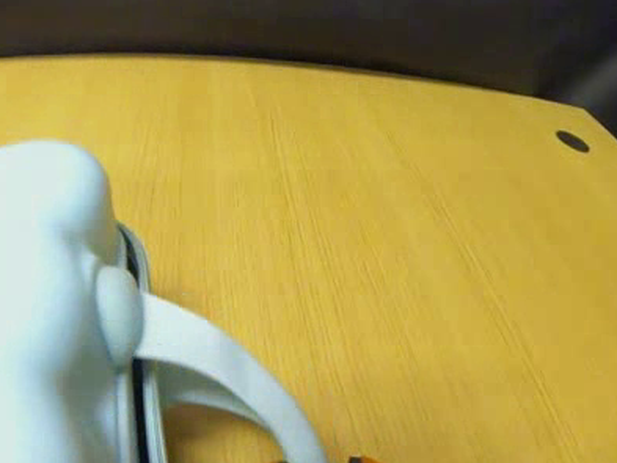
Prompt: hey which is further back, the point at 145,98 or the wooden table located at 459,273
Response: point at 145,98

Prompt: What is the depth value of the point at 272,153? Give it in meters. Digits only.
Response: 0.460

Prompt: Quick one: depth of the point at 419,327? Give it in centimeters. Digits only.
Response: 32.6

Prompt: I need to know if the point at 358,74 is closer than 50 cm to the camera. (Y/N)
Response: N

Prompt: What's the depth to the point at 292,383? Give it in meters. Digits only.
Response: 0.273

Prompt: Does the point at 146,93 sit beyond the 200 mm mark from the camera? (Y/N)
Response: Y

